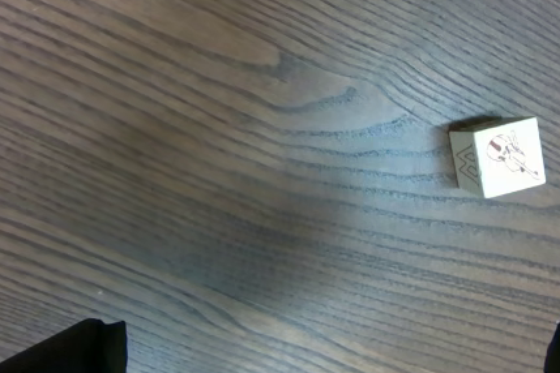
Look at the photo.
the cube at (496, 146) gripper-relative location ... right: 7.9 centimetres, up: 0.9 centimetres and forward: 10.7 centimetres
